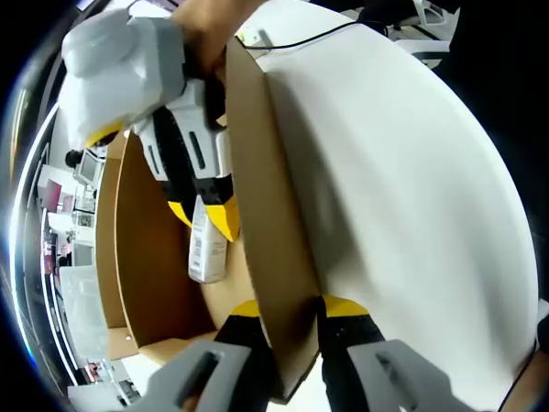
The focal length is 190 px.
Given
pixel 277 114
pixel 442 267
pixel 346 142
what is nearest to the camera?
pixel 442 267

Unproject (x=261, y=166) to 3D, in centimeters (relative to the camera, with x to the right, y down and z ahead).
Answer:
(-0.8, -2.3, 11.3)

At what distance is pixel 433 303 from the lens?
9.2 cm

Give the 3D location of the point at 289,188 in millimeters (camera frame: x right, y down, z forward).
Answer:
(11, -14, 150)

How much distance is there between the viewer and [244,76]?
133mm

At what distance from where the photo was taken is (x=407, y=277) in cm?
10.8

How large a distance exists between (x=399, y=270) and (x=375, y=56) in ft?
0.717

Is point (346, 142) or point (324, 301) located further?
point (346, 142)

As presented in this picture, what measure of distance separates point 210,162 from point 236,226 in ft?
0.202

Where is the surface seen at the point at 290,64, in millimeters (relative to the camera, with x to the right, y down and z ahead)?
(14, -178, 196)

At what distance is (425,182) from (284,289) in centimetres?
12.6

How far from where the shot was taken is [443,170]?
0.345 feet

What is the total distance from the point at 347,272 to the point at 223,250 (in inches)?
4.43

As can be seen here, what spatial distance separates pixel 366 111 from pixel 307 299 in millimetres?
159

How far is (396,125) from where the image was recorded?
129 millimetres

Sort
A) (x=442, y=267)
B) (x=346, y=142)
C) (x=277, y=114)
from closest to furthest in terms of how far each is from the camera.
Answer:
(x=442, y=267)
(x=346, y=142)
(x=277, y=114)

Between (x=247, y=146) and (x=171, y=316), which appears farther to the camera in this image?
(x=171, y=316)

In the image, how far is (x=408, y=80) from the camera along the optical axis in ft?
0.413

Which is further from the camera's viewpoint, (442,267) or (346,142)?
(346,142)

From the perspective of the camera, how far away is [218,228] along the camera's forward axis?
160mm

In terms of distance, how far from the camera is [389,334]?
0.104 meters

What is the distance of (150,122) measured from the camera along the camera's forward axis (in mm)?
118

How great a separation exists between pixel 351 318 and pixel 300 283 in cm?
3.9
